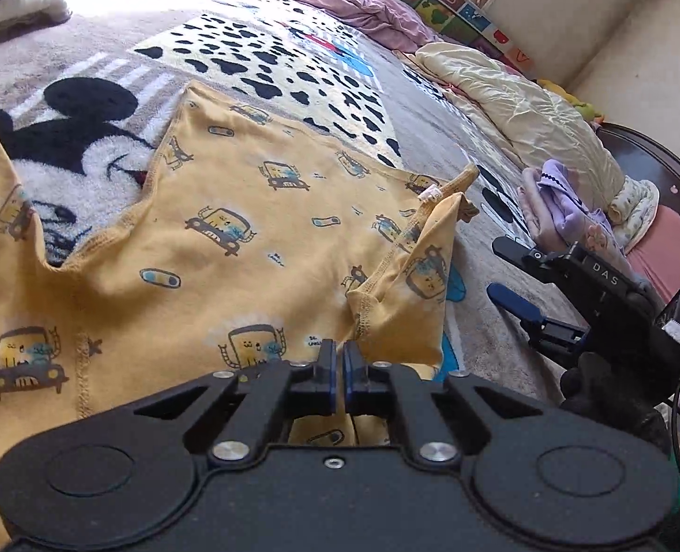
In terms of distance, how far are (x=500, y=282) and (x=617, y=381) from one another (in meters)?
0.170

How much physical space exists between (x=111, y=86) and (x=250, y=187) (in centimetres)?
14.2

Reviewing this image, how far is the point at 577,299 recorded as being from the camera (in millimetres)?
209

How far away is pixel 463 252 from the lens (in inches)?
12.51

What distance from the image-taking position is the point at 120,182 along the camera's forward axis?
151 mm

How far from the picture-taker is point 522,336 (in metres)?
0.289

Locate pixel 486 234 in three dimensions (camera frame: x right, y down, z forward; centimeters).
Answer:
(17.2, -4.8, 38.4)

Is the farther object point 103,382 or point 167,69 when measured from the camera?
point 167,69

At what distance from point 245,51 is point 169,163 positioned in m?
0.265

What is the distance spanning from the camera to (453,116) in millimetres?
776

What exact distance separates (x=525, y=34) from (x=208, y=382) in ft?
6.713

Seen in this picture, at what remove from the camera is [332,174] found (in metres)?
0.261

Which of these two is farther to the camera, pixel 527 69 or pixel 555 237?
pixel 527 69

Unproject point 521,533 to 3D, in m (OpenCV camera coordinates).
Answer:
(0.028, 0.040, 0.038)

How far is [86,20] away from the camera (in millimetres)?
224

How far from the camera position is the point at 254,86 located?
0.292 meters

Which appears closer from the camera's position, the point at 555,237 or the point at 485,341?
the point at 485,341

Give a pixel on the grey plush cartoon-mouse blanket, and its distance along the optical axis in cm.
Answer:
(99, 154), 15.2 cm
